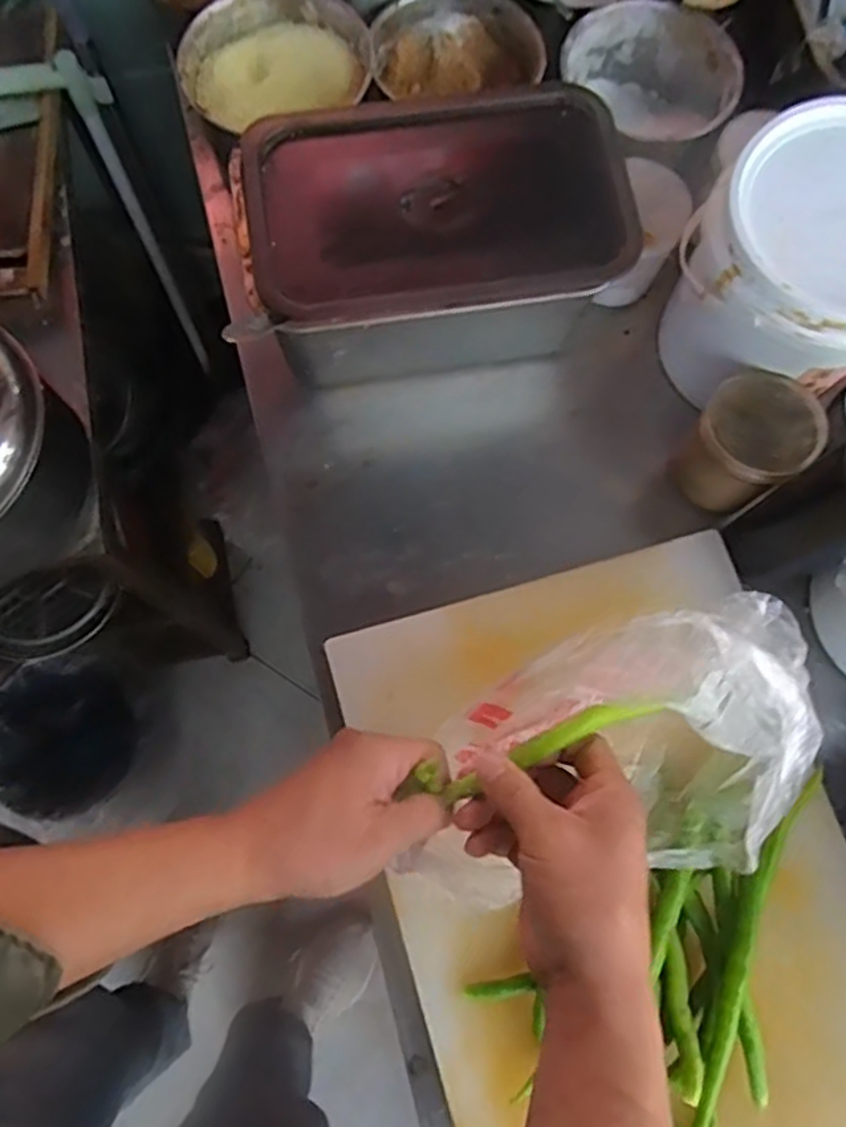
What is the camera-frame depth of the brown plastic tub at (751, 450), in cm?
60.1
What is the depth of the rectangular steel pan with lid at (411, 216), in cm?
59.8
